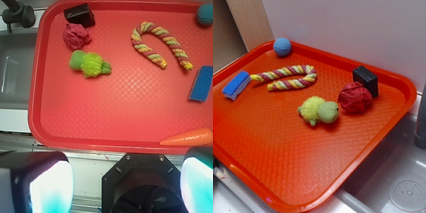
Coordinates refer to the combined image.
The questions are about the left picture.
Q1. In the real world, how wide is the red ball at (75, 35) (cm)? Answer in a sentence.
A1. The width of the red ball at (75, 35) is 4.6 cm.

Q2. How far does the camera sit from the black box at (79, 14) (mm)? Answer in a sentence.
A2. The camera sees the black box at (79, 14) at a depth of 267 mm.

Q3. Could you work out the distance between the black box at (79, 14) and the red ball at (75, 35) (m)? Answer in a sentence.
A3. The estimated distance from the red ball at (75, 35) to the black box at (79, 14) is 0.040 m.

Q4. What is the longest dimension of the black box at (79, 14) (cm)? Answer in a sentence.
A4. The estimated length of the black box at (79, 14) is 4.9 cm.

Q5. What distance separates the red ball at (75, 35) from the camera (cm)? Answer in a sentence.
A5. The estimated depth of the red ball at (75, 35) from the camera is 27.1 cm.

